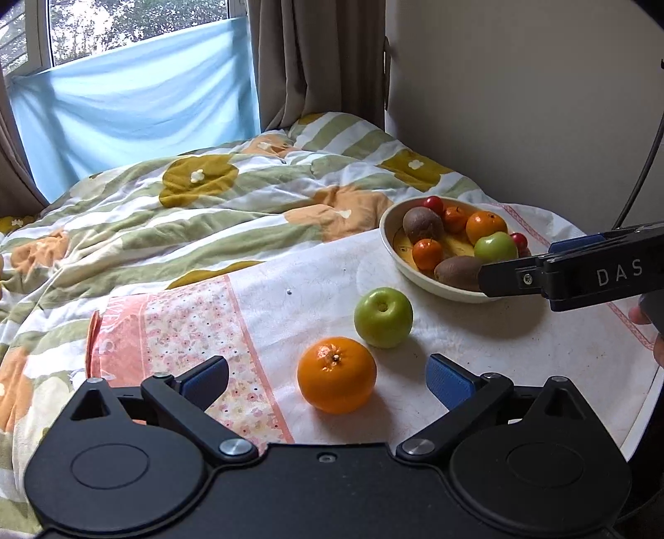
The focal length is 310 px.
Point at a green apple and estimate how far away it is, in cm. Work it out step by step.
Location: (384, 313)
Edges: (383, 287), (383, 348)
Apparent size = 348 − 287 = 61 px
Real size ≈ 5.3 cm
Distance from the camera = focal length × real size / apparent size = 310 × 5.3 / 61 = 26.9 cm
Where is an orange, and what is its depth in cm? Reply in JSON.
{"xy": [337, 369], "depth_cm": 21.4}
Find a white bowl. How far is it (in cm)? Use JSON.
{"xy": [390, 225], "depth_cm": 38.2}
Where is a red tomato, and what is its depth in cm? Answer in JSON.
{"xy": [432, 202], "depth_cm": 39.4}
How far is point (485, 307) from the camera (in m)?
0.31
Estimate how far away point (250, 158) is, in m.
0.85
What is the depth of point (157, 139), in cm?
114.0
